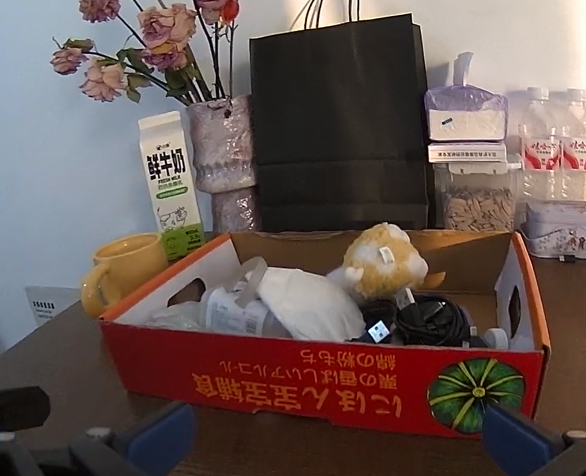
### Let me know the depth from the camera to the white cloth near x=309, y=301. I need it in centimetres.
around 35.0 centimetres

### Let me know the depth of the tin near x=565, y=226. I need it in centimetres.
around 49.6 centimetres

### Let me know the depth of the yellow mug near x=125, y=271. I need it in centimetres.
around 50.4 centimetres

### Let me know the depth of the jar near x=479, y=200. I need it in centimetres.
around 55.1 centimetres

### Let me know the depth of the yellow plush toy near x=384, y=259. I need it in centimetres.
around 31.9 centimetres

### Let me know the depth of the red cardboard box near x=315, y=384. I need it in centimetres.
around 27.0 centimetres

